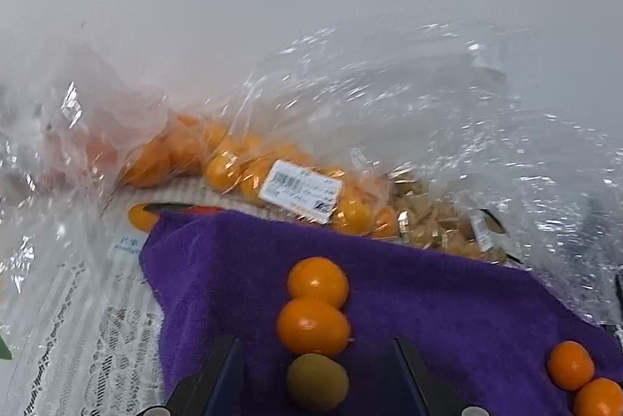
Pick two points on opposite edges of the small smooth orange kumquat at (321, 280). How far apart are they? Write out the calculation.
Physical size ≈ 3.4 cm
Opposite edges: (289, 273), (348, 287)
Size in pixels = √((348 - 289)² + (287 - 273)²) = 61 px
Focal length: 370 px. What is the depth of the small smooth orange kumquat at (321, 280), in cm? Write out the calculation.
Depth = focal length · physical size / size in pixels = 370 · 3.4 / 61 = 20.6 cm
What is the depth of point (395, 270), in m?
0.25
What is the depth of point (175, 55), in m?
0.30
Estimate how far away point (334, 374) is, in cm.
16.0
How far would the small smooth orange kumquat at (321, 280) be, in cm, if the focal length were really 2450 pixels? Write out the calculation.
Depth = focal length · physical size / size in pixels = 2450 · 3.4 / 61 = 136.6 cm
